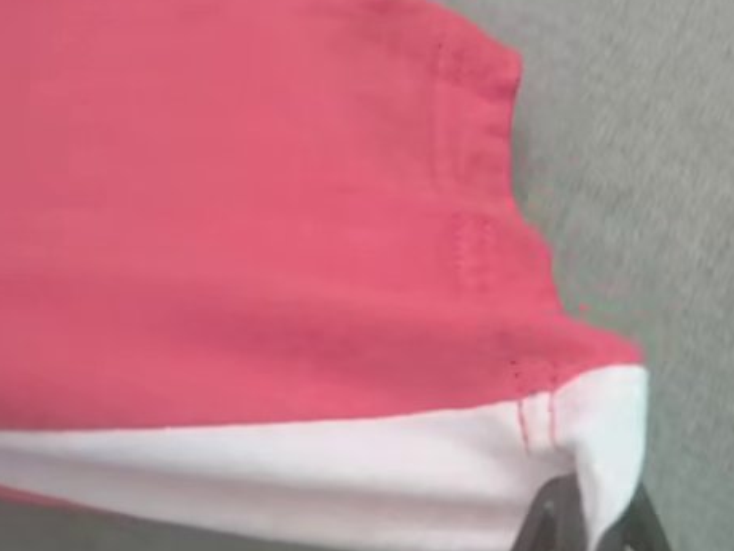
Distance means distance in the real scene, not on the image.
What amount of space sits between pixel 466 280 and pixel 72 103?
9.3 centimetres

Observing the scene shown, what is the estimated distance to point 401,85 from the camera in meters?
0.20

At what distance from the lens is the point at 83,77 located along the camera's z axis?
0.656 ft

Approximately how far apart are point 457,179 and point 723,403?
7.8cm

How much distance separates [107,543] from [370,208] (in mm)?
85

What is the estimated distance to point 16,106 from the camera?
196 millimetres

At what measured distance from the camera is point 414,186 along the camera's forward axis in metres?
0.18

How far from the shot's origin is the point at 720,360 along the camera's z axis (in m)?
0.17

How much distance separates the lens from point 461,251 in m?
0.16

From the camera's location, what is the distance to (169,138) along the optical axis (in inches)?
7.38

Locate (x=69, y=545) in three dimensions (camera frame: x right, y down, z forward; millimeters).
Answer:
(-58, 54, 168)

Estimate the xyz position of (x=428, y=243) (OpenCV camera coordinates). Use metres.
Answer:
(0.012, -0.006, 0.166)

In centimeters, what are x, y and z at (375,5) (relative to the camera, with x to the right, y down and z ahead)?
(0.4, -6.2, 20.5)

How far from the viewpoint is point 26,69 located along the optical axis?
0.20 metres

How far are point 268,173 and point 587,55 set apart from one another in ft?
0.31

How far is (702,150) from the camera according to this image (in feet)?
0.65
